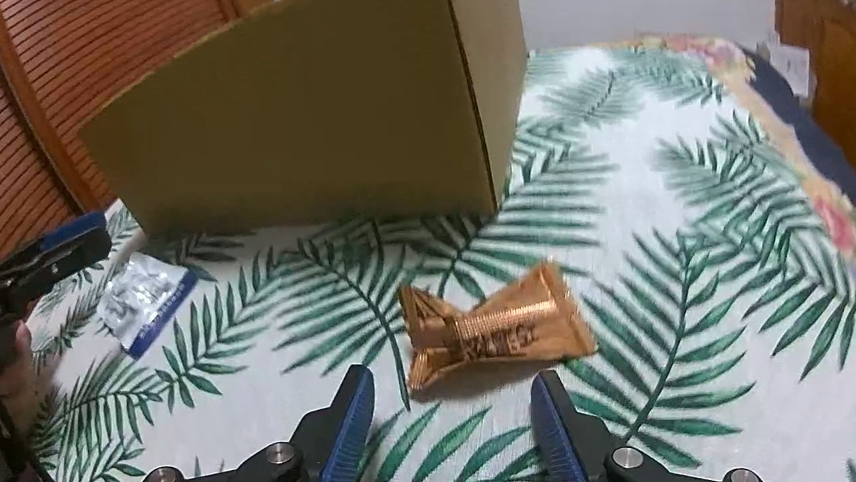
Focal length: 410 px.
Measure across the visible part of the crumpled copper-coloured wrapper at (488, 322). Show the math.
Actual size: about 6.0 cm
Edge pixels: (411, 344), (576, 299)
Size in pixels = sqrt((576 - 411)^2 + (344 - 299)^2) = 171 px
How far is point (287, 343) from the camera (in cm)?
17.0
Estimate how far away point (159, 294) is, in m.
0.21
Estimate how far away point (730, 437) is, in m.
0.10
